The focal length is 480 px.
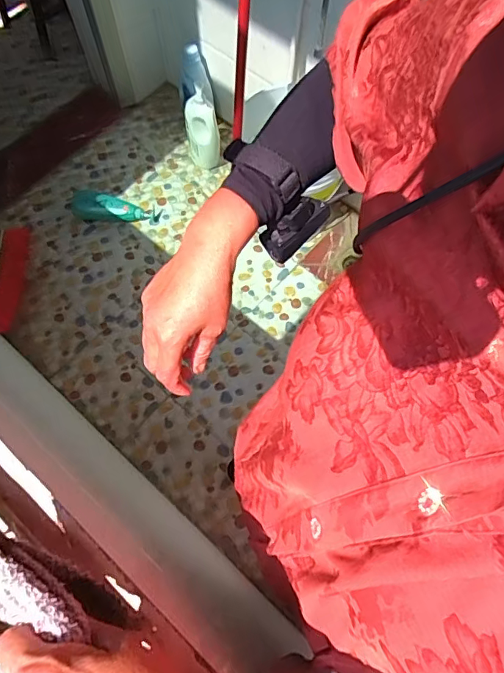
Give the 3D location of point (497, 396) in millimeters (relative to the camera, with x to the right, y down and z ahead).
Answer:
(99, 24, 196)

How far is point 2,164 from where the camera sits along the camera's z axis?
5.752 ft

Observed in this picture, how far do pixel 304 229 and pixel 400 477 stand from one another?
0.941 ft

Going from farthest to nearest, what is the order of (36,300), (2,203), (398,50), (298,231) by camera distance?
(2,203) > (36,300) > (298,231) > (398,50)

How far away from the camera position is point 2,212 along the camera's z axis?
1.65 metres

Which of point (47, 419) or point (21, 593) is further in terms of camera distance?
point (47, 419)

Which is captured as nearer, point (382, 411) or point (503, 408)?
point (503, 408)

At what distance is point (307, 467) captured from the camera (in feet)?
0.95

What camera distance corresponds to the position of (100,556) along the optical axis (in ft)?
1.17

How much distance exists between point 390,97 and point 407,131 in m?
0.04

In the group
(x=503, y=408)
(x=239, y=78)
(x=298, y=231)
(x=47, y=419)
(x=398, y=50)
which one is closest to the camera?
(x=503, y=408)

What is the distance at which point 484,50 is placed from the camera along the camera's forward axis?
215mm

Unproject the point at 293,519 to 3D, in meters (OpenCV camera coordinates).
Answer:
(0.028, 0.121, 0.321)

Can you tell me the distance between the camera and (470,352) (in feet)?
0.65

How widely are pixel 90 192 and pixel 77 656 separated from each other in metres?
1.64

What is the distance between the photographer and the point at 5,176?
176.2 cm

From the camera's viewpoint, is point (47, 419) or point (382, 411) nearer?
point (382, 411)

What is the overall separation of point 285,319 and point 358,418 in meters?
1.27

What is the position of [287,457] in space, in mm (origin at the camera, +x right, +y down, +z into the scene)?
(23, 78, 311)

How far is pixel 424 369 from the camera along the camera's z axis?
235 millimetres

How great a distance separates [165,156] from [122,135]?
187 mm

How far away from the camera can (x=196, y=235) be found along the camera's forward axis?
414 mm

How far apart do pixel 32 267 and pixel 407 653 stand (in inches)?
63.40
